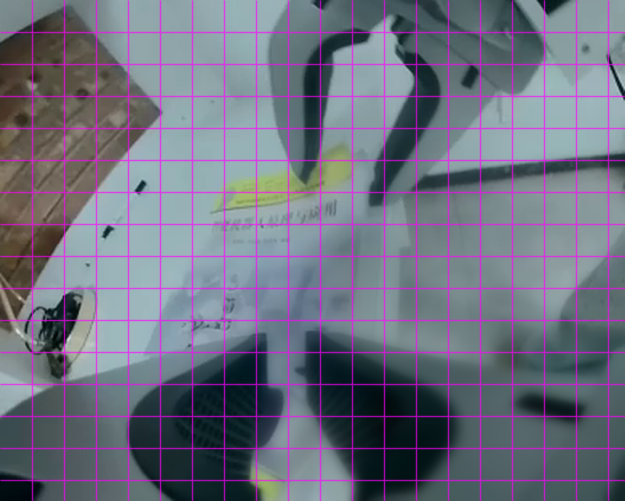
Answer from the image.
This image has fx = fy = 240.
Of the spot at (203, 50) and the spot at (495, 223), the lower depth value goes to the spot at (203, 50).
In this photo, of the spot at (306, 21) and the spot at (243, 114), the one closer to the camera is the spot at (306, 21).
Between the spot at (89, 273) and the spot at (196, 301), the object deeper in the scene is the spot at (89, 273).
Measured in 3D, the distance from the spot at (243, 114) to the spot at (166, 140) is 261 mm.
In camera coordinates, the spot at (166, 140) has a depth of 554 mm.
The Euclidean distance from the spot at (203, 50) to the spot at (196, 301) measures 572 mm.
